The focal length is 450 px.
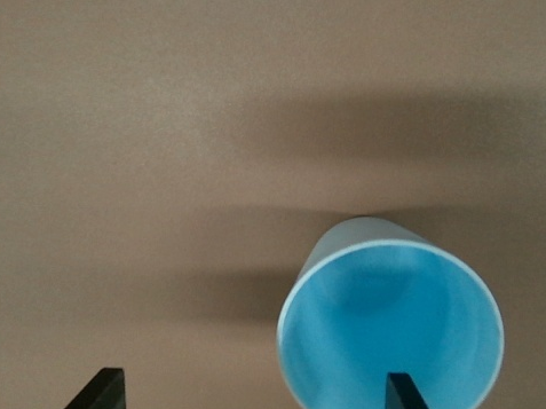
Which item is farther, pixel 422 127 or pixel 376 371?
pixel 422 127

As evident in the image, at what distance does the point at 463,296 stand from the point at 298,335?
69 millimetres

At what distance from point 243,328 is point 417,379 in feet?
0.331

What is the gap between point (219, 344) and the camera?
246 mm

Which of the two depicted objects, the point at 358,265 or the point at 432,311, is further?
the point at 358,265

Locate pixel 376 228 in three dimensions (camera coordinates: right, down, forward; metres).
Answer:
(0.044, 0.010, 0.190)

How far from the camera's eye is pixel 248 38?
0.704 feet

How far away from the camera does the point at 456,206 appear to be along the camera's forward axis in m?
0.220

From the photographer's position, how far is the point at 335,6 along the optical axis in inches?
8.20

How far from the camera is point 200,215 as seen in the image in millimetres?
233

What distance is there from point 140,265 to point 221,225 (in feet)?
0.168

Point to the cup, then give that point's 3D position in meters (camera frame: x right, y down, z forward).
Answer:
[389,340], at (0.055, 0.065, 0.206)

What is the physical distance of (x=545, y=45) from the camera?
202mm

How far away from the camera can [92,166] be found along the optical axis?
0.767 feet

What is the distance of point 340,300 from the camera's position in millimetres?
231

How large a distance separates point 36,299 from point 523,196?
26.7 centimetres

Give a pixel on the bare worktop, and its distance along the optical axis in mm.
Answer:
[143, 117], 226 mm

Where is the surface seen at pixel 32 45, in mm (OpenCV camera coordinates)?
(-119, -79, 225)

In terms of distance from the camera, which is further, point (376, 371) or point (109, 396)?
point (376, 371)
